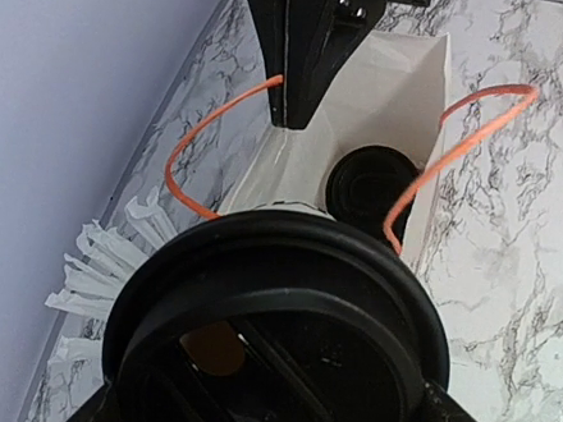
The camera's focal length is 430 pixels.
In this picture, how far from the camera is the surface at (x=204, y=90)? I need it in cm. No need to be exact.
70 cm
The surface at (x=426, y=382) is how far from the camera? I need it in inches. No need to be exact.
3 in
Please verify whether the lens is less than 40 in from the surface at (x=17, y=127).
yes
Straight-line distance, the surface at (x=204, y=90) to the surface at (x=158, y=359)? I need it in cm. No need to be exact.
66 cm
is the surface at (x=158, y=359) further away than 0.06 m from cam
yes
